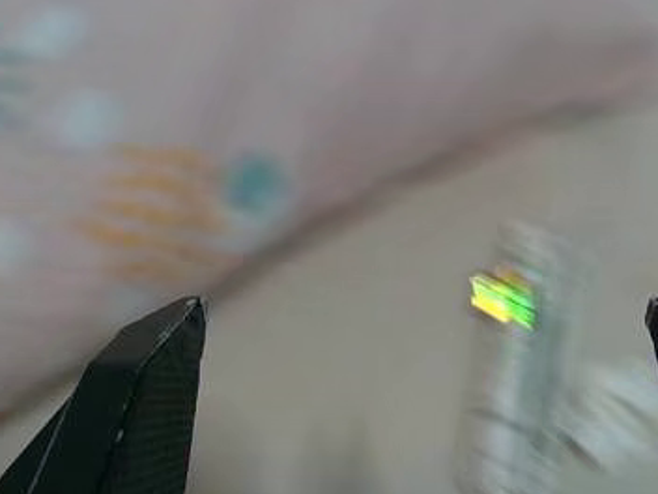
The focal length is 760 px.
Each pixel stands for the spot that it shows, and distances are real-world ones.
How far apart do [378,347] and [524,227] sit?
0.297ft

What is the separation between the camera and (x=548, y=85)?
32.5 cm

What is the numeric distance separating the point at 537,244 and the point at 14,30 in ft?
0.772

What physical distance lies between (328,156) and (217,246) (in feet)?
0.168

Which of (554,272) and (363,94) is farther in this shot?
(554,272)

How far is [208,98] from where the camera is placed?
250 mm

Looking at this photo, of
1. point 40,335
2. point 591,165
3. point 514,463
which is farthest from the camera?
point 591,165

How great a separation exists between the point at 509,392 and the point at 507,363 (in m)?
0.012

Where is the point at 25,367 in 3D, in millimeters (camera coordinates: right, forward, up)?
(-97, 245, -38)

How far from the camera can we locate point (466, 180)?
36.2 cm

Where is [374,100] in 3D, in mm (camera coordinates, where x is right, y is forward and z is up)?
(18, 274, 55)

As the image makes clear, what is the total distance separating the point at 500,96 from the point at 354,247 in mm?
96

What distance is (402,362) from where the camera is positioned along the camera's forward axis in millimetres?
329

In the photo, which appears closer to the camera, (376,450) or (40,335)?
(40,335)

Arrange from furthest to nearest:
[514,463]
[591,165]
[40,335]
[591,165]
[514,463]
[40,335]

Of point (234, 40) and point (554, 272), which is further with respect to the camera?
point (554, 272)

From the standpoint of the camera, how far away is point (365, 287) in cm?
34.2

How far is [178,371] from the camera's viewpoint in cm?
9.9

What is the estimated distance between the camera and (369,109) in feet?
0.898

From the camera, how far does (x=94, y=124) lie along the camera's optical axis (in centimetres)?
23.9

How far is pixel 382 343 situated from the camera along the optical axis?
0.332 metres

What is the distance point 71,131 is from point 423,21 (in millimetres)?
131

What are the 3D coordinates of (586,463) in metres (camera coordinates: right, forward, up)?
(0.106, 0.304, -0.088)
